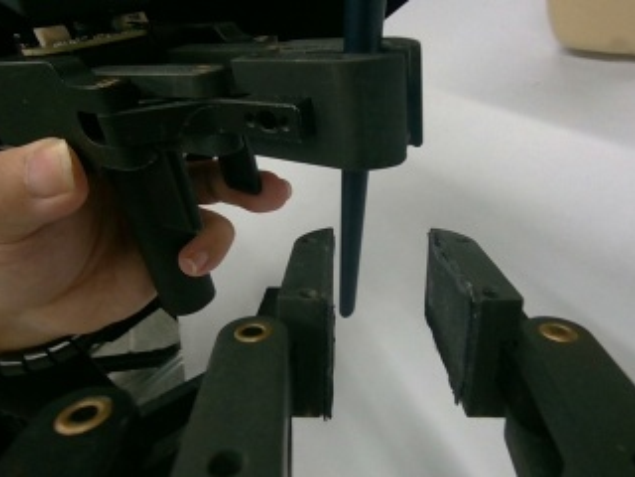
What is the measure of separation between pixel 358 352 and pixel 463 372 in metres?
0.12

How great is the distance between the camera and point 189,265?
0.17 m

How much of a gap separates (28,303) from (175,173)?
0.326 feet

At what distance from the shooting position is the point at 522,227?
0.18m

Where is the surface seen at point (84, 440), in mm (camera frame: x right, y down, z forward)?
(-27, 23, 52)

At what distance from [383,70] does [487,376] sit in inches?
2.33

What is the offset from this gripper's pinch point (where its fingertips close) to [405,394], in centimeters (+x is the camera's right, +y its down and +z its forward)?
(1.8, 5.4, 5.3)

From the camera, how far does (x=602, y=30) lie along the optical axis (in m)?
0.21

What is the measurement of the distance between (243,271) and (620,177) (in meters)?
0.22

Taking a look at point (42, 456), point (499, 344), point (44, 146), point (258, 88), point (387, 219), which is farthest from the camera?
point (387, 219)

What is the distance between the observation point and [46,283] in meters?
0.17

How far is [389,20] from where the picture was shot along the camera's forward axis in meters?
0.45

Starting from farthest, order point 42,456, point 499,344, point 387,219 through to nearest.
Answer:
1. point 387,219
2. point 499,344
3. point 42,456

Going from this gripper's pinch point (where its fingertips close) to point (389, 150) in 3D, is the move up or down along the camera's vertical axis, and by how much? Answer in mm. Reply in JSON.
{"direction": "up", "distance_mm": 25}

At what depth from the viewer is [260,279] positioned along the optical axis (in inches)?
10.72

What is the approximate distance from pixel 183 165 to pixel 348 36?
6.5 centimetres

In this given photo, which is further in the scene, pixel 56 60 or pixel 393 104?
pixel 56 60

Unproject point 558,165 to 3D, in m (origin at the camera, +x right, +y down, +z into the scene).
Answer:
(0.112, -0.034, 0.193)

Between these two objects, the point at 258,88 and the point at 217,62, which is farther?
the point at 217,62

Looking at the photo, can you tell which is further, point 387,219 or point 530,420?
point 387,219

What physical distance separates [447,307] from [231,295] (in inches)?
8.50

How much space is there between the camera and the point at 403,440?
0.15 meters

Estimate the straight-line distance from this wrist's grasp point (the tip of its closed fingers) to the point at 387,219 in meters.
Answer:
0.13

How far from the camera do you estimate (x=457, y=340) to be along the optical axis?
77mm

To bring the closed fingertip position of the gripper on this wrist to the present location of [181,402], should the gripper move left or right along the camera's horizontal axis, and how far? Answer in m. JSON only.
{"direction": "left", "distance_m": 0.036}

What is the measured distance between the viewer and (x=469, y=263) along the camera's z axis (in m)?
0.08

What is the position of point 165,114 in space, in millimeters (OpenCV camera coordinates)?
(-36, -29, 104)
